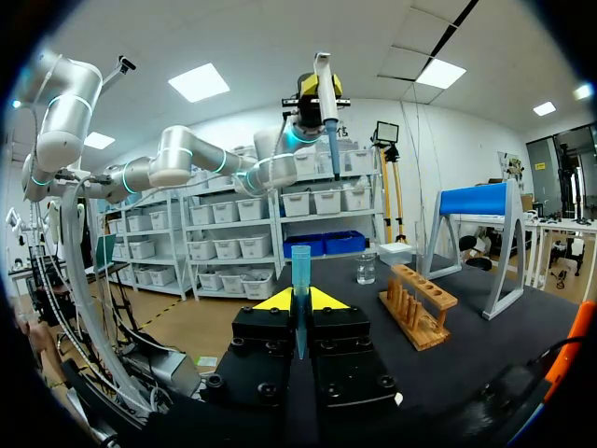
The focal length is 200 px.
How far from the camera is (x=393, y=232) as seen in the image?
96.47 inches

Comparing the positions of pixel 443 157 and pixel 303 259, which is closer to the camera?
pixel 303 259

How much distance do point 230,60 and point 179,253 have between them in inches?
105.97

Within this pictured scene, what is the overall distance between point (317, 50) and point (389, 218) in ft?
6.347

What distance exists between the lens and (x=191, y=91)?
177.8cm

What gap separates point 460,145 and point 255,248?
3.643 metres

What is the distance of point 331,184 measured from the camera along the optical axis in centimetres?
240.8

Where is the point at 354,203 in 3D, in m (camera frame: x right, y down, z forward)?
(0.534, -0.140, 1.964)

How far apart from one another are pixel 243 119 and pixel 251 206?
4.820ft

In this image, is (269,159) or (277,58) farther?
(277,58)

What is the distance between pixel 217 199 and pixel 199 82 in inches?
62.89

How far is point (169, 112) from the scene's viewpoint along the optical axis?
2.101 metres

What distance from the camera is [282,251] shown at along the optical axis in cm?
205.5

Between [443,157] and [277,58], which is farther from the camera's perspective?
[443,157]

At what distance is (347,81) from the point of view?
2.082 m

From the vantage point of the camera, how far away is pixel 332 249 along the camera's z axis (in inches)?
76.99

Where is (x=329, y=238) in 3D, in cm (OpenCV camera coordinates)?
(32.7, 25.1, 235.4)

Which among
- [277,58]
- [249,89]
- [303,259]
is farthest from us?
[249,89]

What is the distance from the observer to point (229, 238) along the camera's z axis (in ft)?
8.417

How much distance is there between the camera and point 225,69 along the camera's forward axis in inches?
63.28

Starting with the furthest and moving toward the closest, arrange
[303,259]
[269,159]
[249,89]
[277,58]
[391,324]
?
1. [249,89]
2. [277,58]
3. [269,159]
4. [391,324]
5. [303,259]

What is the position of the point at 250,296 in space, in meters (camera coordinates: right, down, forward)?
(-0.569, 0.859, 1.977)

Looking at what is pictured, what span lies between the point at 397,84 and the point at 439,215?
2.575 metres
